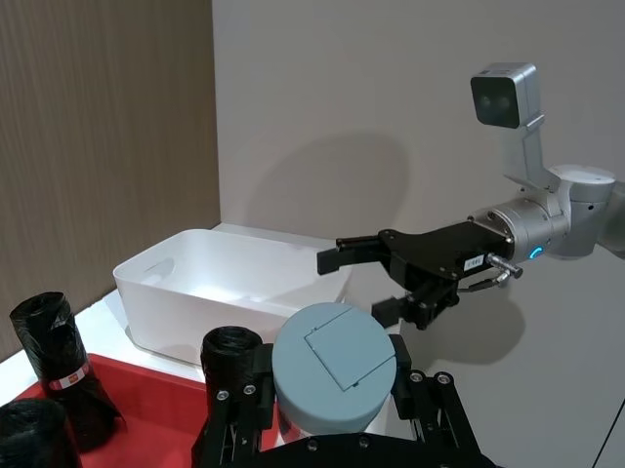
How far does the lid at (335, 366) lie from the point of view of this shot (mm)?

150

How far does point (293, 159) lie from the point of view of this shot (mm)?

884

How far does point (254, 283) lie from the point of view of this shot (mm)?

658

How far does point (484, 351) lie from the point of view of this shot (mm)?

930

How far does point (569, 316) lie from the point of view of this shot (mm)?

846

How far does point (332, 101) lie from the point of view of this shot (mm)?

818

